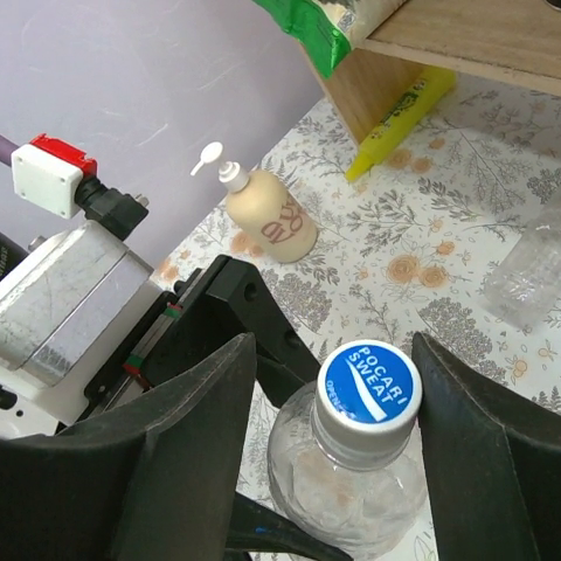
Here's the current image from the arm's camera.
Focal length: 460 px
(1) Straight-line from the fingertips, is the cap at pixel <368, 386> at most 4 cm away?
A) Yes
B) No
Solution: A
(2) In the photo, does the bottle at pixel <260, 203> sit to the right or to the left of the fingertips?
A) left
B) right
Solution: A
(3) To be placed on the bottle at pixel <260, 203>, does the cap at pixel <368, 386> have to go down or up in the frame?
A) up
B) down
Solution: A
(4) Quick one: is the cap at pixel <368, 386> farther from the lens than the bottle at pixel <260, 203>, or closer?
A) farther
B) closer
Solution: B
